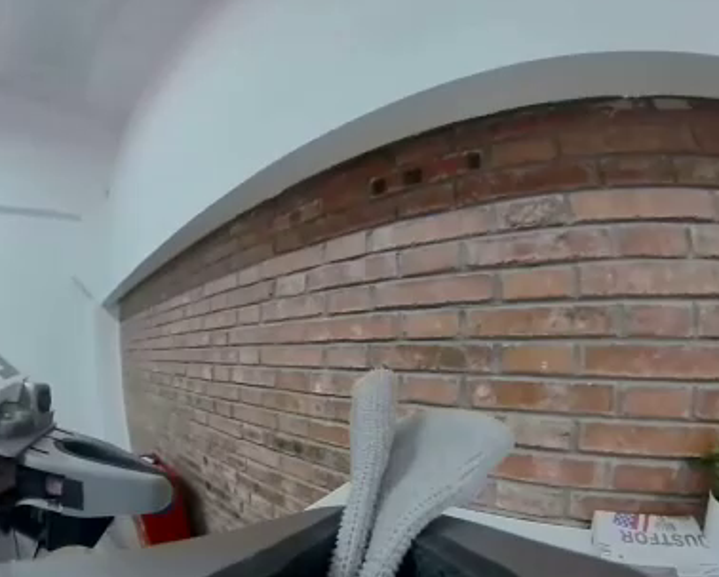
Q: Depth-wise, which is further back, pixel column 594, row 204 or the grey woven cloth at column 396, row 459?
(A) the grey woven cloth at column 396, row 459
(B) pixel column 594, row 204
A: B
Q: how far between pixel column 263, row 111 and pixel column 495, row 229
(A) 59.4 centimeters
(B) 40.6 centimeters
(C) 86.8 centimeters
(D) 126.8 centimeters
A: A
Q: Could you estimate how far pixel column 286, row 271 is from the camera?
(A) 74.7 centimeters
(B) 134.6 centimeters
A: A
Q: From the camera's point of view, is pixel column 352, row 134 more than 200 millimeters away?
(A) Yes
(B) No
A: A
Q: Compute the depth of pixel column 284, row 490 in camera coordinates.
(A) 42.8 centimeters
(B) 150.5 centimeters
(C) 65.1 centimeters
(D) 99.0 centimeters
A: C
